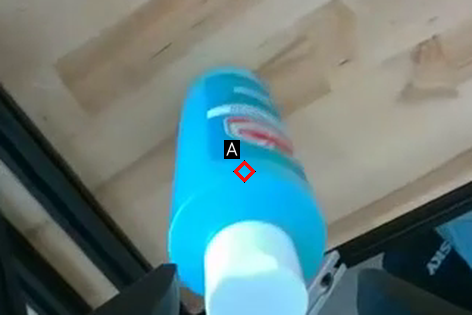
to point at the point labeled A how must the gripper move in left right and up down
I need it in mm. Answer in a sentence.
For a straight-on approach to the point labeled A, shift the end effector 5 mm left and 16 mm up.
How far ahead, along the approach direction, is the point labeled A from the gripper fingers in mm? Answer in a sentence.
Only counting the approach direction, the point labeled A is forward of the fingertip plane by 39 mm.
